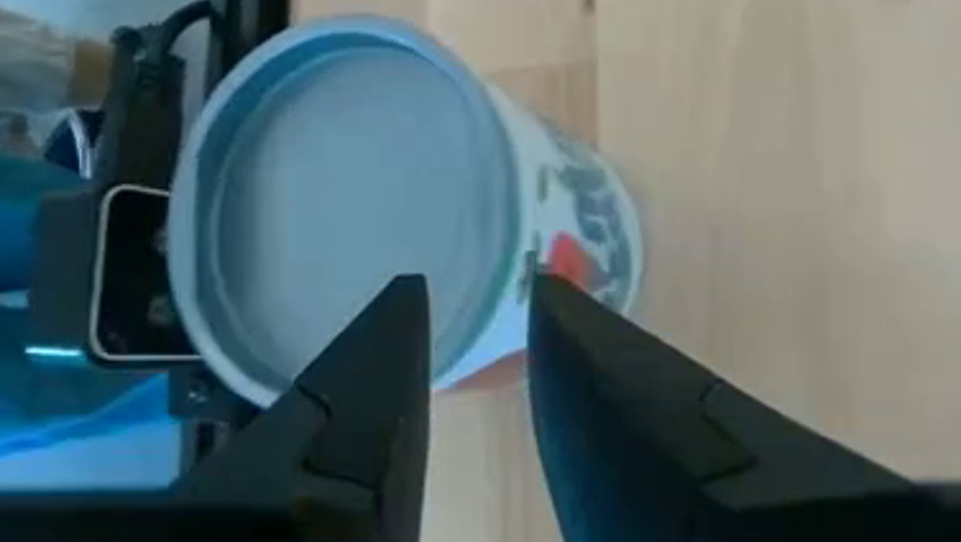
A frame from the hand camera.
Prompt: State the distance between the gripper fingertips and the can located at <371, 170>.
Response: 4.1cm away.

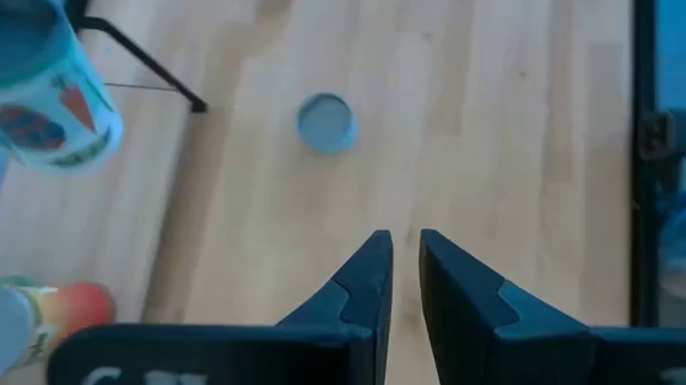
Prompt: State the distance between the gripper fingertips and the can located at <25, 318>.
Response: 36.8cm away.

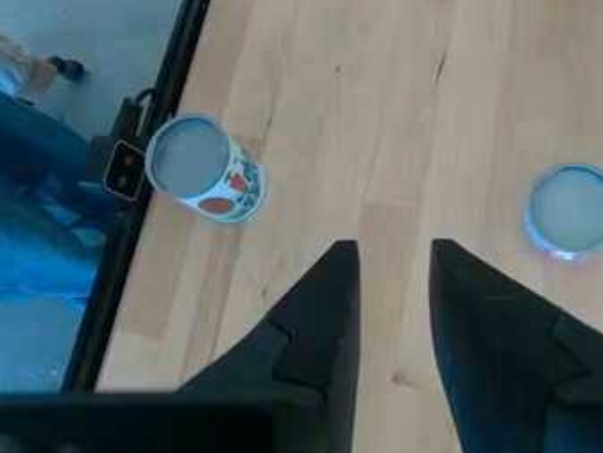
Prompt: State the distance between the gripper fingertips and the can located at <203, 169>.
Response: 33.5cm away.

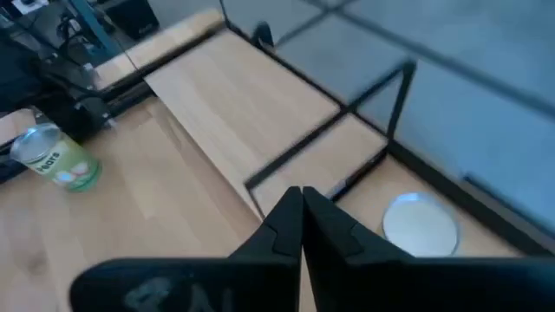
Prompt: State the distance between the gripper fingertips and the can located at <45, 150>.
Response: 44.7cm away.

